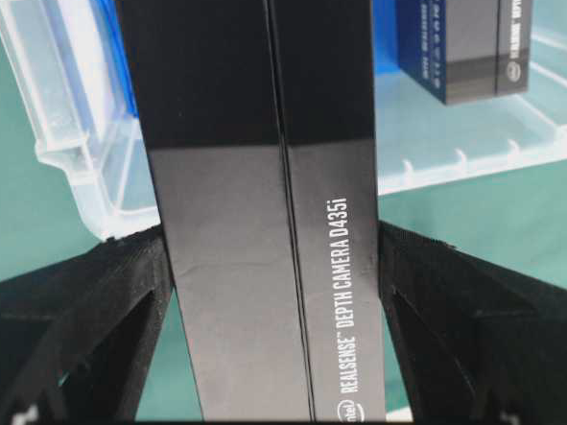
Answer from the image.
(1) how far away is the box at pixel x=267, y=272 from the camera in this shot
Solution: 15.4 centimetres
(2) Distance of the spot at pixel x=554, y=371 relative to the box at pixel x=267, y=272?
Solution: 7.9 centimetres
(3) How far into the scene is the case wall at pixel x=65, y=110, counting from the camera?
Solution: 28.1 centimetres
(4) How far away from the viewer does the spot at pixel x=227, y=239 sit?
Solution: 15.0 centimetres
